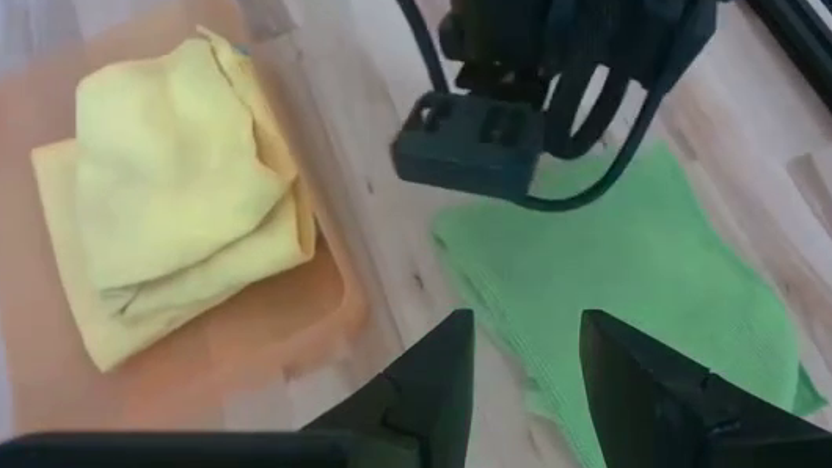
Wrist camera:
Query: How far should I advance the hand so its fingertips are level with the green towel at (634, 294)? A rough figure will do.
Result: 0.19 m
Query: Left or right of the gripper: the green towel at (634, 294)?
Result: Right
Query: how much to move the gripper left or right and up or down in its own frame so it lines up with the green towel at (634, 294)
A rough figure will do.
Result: Right: 0.09 m / down: 0.09 m
